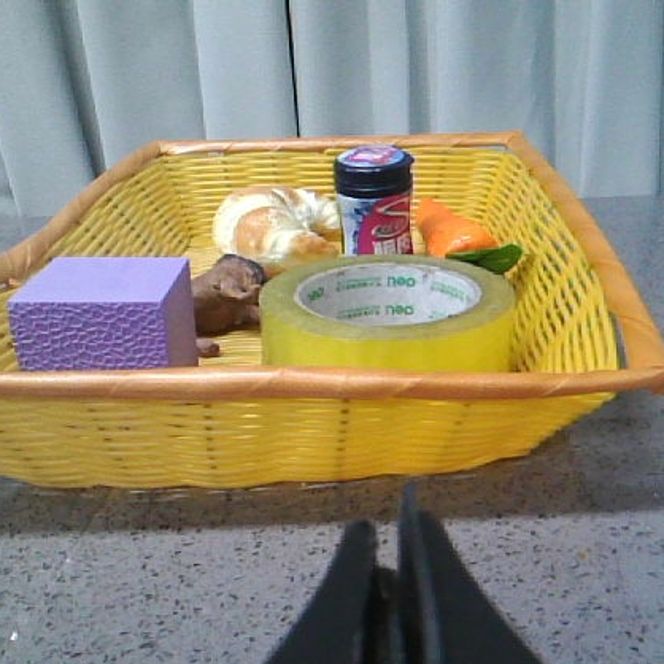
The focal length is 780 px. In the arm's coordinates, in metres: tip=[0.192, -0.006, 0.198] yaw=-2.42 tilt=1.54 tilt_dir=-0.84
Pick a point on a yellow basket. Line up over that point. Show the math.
Yellow basket: at (274, 421)
Where the gripper would land: below the image
Error right in the image: about -0.045 m
Error up in the image: about 0.146 m
Image right, in the arm's axes = (cos(yaw), sin(yaw)) = (cos(-2.42), sin(-2.42)) = (-0.751, -0.661)
Image up, in the arm's axes = (-sin(yaw), cos(yaw)) = (0.661, -0.751)
Move = error right * image right + error up * image up = -0.045 * (-0.751, -0.661) + 0.146 * (0.661, -0.751) = (0.130, -0.080) m
Target = tip + move = (0.192, -0.006) + (0.130, -0.080) = (0.322, -0.086) m
Distance to move = sqrt(0.130^2 + (-0.080)^2) = 0.153 m
Lined up already (within 0.02 m)? 0.153 >= 0.02, so no
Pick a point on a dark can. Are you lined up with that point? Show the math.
Dark can: at (374, 199)
Where the gripper would land: below the image
Error right in the image: about -0.010 m
Error up in the image: about 0.371 m
Image right, in the arm's axes = (cos(yaw), sin(yaw)) = (cos(-2.42), sin(-2.42)) = (-0.751, -0.661)
Image up, in the arm's axes = (-sin(yaw), cos(yaw)) = (0.661, -0.751)
Move = error right * image right + error up * image up = -0.010 * (-0.751, -0.661) + 0.371 * (0.661, -0.751) = (0.253, -0.272) m
Target = tip + move = (0.192, -0.006) + (0.253, -0.272) = (0.445, -0.278) m
Distance to move = sqrt(0.253^2 + (-0.272)^2) = 0.371 m
Lined up (within 0.02 m)? 0.371 >= 0.02, so no
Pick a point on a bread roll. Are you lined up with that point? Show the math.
Bread roll: at (274, 223)
Where the gripper would land: below the image
Error right in the image: about -0.076 m
Error up in the image: about 0.396 m
Image right, in the arm's axes = (cos(yaw), sin(yaw)) = (cos(-2.42), sin(-2.42)) = (-0.751, -0.661)
Image up, in the arm's axes = (-sin(yaw), cos(yaw)) = (0.661, -0.751)
Move = error right * image right + error up * image up = -0.076 * (-0.751, -0.661) + 0.396 * (0.661, -0.751) = (0.319, -0.247) m
Target = tip + move = (0.192, -0.006) + (0.319, -0.247) = (0.511, -0.253) m
Distance to move = sqrt(0.319^2 + (-0.247)^2) = 0.403 m
Lined up (within 0.02 m)? 0.403 >= 0.02, so no
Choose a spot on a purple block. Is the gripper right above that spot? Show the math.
Purple block: at (102, 313)
Where the gripper would land: below the image
Error right in the image: about -0.117 m
Error up in the image: about 0.199 m
Image right, in the arm's axes = (cos(yaw), sin(yaw)) = (cos(-2.42), sin(-2.42)) = (-0.751, -0.661)
Image up, in the arm's axes = (-sin(yaw), cos(yaw)) = (0.661, -0.751)
Move = error right * image right + error up * image up = -0.117 * (-0.751, -0.661) + 0.199 * (0.661, -0.751) = (0.219, -0.072) m
Target = tip + move = (0.192, -0.006) + (0.219, -0.072) = (0.411, -0.078) m
Distance to move = sqrt(0.219^2 + (-0.072)^2) = 0.231 m
Lined up (within 0.02 m)? 0.231 >= 0.02, so no
